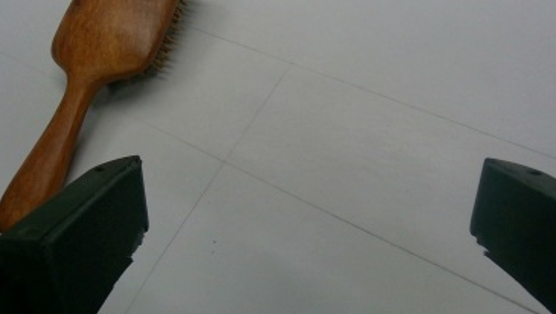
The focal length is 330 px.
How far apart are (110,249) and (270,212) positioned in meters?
0.13

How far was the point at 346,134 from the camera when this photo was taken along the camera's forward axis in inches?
8.58

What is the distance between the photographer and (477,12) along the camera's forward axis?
0.847 ft

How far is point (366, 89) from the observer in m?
0.23

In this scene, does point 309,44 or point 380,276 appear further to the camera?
point 309,44

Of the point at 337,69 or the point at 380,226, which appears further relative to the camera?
the point at 337,69

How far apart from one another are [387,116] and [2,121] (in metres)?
0.28

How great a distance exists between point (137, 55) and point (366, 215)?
0.18 m

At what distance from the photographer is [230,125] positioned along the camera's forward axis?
0.23m

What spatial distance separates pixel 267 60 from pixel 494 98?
161 millimetres

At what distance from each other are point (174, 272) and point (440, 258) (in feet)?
0.48

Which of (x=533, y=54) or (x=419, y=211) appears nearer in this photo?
(x=419, y=211)

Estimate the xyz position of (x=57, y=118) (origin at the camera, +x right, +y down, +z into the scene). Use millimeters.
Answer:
(-142, -25, 210)

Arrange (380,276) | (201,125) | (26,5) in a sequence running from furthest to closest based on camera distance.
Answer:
(26,5)
(201,125)
(380,276)

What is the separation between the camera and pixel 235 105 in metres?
0.23

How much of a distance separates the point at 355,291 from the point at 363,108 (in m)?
0.12

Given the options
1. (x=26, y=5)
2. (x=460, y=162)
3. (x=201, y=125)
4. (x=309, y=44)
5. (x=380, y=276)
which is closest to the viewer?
(x=380, y=276)

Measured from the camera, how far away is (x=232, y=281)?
0.599 ft

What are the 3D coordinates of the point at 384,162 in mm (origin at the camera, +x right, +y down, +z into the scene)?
(67, 3, 207)

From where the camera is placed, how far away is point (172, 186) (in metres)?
0.21

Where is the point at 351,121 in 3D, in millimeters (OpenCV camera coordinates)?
(49, -24, 222)

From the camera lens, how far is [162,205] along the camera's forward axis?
205 mm

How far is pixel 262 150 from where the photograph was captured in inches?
8.56
